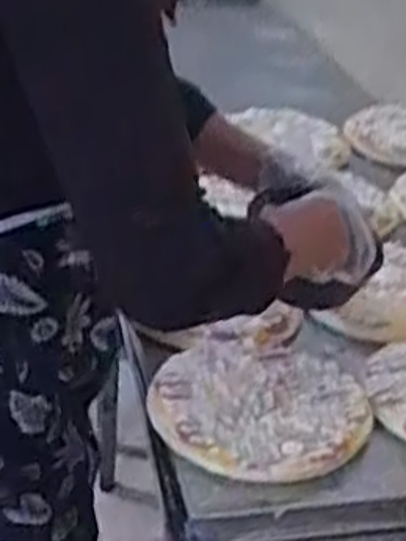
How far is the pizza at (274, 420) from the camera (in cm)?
96.2
